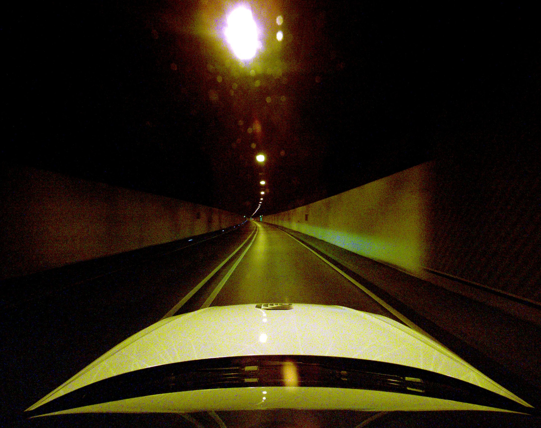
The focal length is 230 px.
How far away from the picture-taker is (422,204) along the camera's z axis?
5.10 meters

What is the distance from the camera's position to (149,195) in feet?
38.1

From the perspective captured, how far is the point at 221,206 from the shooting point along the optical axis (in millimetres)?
31218

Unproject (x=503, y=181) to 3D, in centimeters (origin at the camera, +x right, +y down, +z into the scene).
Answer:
(339, -46, 327)

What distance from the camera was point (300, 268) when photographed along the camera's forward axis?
689 cm

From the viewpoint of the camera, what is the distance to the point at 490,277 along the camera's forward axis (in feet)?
11.1

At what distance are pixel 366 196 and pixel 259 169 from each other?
8817 mm

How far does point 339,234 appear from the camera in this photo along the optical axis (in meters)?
10.9

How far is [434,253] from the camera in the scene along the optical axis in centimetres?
456

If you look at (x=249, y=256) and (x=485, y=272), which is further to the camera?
(x=249, y=256)

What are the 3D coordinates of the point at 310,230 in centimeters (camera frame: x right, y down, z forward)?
(324, 128, 1822)

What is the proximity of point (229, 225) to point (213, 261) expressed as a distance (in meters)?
32.6

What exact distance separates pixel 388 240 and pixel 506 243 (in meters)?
3.32

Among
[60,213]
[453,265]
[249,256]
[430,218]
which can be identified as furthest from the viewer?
[249,256]

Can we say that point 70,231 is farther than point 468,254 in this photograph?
Yes

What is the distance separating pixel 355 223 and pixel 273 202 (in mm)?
37928

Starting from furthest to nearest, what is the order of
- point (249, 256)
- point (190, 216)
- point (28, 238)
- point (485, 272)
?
1. point (190, 216)
2. point (249, 256)
3. point (28, 238)
4. point (485, 272)

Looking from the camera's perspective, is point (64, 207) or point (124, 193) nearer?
point (64, 207)

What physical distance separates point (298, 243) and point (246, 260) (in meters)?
6.15

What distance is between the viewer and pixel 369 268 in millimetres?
6168

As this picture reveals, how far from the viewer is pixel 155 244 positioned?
11.9 meters

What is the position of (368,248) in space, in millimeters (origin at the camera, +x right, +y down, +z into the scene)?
(3370, 1181, 7707)

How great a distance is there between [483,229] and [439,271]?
125 cm
